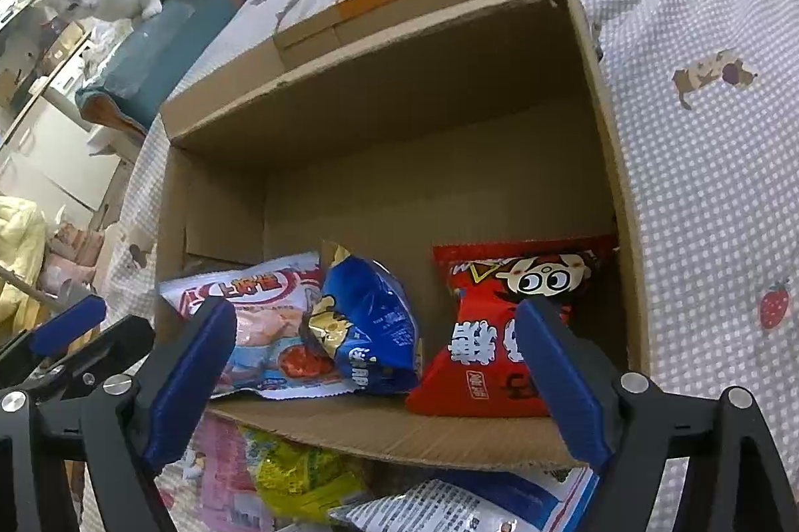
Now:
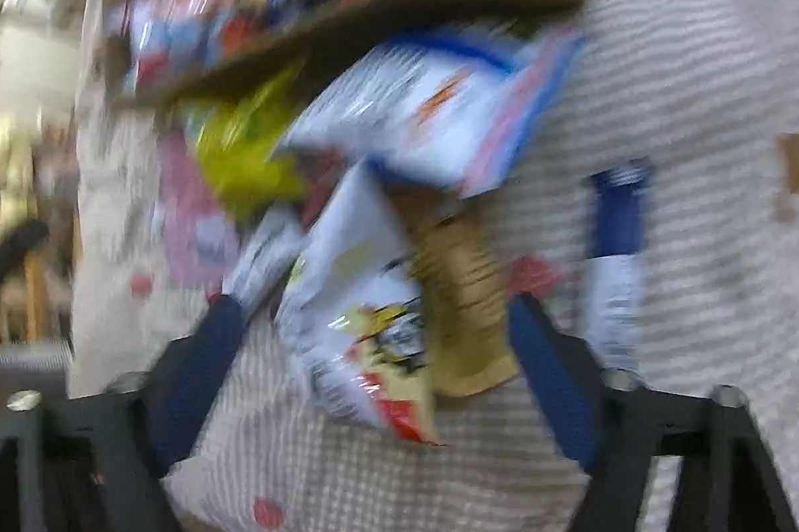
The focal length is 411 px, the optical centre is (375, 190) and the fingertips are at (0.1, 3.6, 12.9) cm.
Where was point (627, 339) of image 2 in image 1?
out of view
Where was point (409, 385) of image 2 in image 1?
out of view
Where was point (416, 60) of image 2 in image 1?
[469, 510]
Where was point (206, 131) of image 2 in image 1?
[266, 465]
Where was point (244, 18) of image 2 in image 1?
[307, 350]
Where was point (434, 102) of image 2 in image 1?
out of view
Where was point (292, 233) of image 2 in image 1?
out of view
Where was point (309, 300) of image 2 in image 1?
out of view
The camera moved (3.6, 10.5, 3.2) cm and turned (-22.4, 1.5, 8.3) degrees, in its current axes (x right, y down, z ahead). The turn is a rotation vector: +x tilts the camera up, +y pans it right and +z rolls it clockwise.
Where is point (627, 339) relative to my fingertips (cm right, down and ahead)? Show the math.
Match in image 1: out of view, so can't triangulate
Depth by eye ~ 11.7 cm
Right of the camera ~ 8.8 cm
Down from the camera ~ 5.2 cm
Offset = (right, down, depth) - fingertips = (8.8, 5.2, 11.7) - (0.1, 3.6, 12.9) = (8.7, 1.6, -1.2) cm
Between the fingers? no
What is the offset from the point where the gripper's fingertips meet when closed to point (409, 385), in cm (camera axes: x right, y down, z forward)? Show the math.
Match in image 1: out of view, so can't triangulate
Depth by eye ~ 11.9 cm
Right of the camera ~ 1.1 cm
Down from the camera ~ 6.2 cm
Offset = (right, down, depth) - fingertips = (1.1, 6.2, 11.9) - (0.1, 3.6, 12.9) = (1.0, 2.6, -1.0) cm
Between the fingers? no
